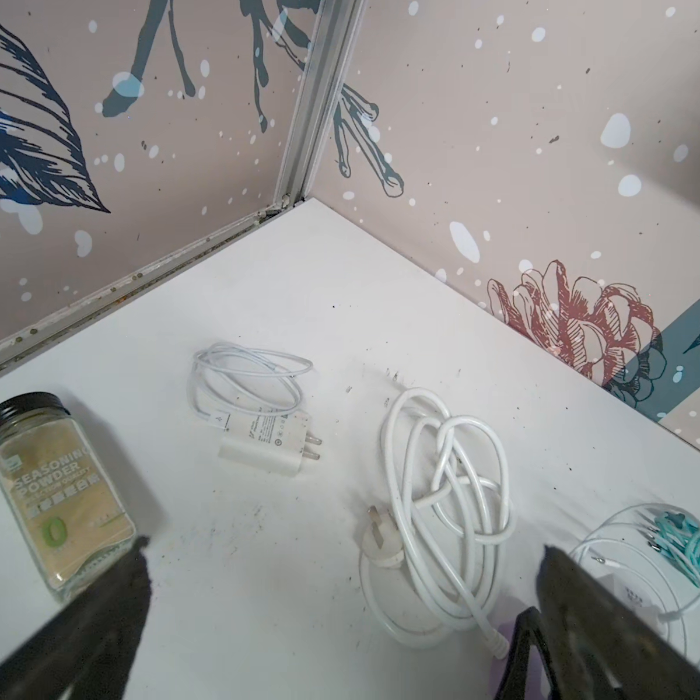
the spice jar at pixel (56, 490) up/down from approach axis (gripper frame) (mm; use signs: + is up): -68
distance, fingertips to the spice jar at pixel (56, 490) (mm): 184
